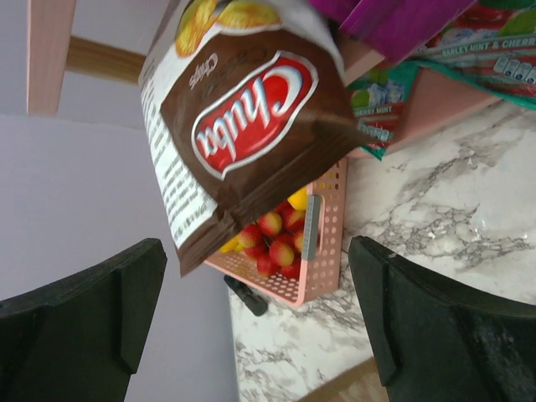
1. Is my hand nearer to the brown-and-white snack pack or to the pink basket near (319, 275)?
The brown-and-white snack pack
